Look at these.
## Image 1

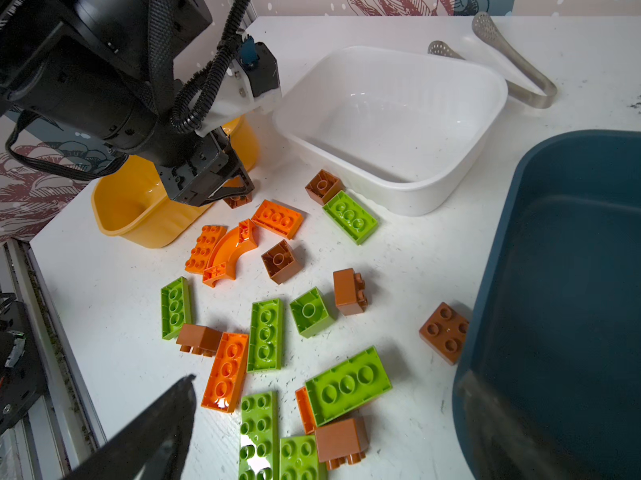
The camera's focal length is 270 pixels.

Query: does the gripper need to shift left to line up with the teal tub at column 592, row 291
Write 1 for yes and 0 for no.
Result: 0
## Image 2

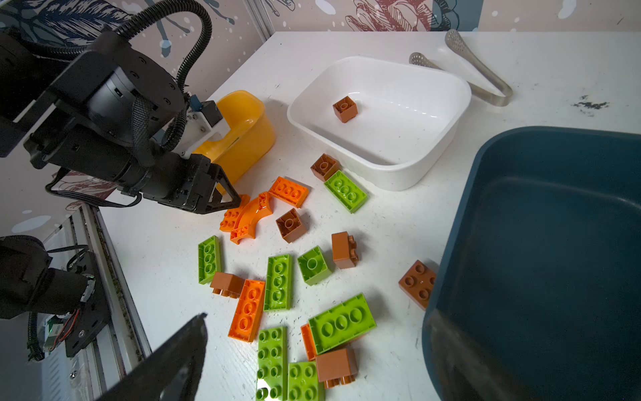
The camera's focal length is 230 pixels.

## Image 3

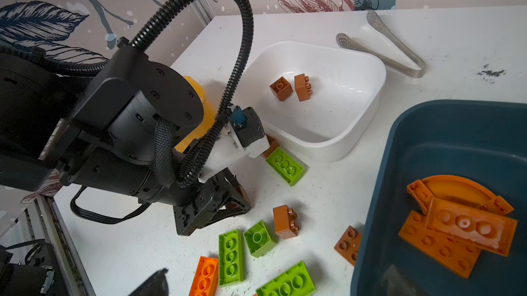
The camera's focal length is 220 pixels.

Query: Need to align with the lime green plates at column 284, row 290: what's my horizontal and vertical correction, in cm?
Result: right: 0.9, down: 15.2
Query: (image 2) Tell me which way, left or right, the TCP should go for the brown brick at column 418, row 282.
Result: right
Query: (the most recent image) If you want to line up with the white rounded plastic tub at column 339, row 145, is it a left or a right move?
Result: right
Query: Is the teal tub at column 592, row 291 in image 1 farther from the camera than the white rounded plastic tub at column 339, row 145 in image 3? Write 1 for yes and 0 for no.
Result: 0
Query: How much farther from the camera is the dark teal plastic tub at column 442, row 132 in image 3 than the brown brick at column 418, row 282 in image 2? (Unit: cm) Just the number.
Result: 4.1
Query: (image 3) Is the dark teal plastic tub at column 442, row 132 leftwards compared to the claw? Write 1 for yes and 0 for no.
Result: 0
